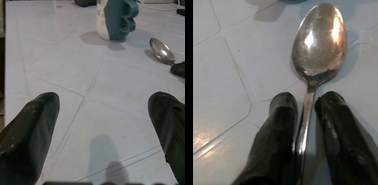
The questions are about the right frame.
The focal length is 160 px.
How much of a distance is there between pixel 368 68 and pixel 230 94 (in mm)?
103

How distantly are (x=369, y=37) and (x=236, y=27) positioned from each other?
0.126 m

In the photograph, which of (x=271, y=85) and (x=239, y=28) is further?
(x=239, y=28)

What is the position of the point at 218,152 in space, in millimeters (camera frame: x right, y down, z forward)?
(-41, 37, 98)

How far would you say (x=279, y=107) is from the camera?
0.287ft

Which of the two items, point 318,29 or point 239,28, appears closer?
point 318,29

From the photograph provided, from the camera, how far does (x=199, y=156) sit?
3.88 inches

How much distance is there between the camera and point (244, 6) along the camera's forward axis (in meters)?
0.177

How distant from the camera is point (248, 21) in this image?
16.1 cm

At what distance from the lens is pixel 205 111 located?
115 millimetres

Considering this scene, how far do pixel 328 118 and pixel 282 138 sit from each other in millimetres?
27

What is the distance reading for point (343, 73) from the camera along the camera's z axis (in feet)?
0.354

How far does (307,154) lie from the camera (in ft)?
0.281

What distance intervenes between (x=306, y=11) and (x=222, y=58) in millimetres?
93

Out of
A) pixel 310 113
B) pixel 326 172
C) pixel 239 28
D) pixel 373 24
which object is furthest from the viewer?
pixel 239 28

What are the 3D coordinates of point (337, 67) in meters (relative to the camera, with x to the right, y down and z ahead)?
(0.037, -0.018, 0.108)

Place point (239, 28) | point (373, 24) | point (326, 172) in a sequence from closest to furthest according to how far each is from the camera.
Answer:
point (326, 172) < point (373, 24) < point (239, 28)

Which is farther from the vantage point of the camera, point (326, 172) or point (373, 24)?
point (373, 24)

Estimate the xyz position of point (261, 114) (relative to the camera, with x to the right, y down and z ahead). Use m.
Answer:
(-0.016, 0.015, 0.104)

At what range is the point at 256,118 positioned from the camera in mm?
104

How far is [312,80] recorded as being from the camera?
0.364ft

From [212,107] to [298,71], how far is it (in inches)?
2.67

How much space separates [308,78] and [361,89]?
0.037 m
